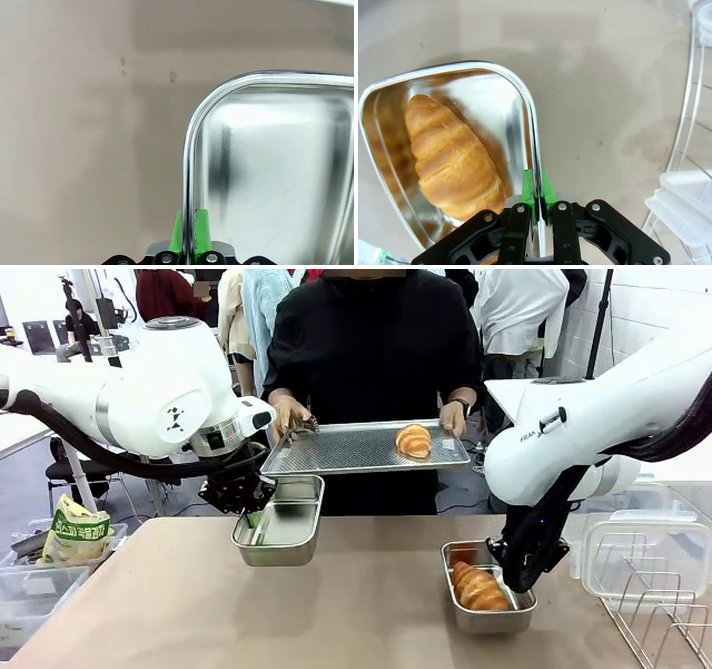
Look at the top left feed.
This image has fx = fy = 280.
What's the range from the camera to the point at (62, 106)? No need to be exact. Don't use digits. thirty-one centimetres
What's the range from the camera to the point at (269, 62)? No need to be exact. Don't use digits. thirty-one centimetres
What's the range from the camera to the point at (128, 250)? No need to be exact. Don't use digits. thirty-two centimetres
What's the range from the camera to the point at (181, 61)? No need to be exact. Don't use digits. thirty-one centimetres
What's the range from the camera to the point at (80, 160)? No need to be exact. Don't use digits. thirty-one centimetres
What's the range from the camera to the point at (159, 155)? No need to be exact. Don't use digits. thirty-one centimetres
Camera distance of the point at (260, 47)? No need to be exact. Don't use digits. thirty-one centimetres
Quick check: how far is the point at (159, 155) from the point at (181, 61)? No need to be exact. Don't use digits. eleven centimetres
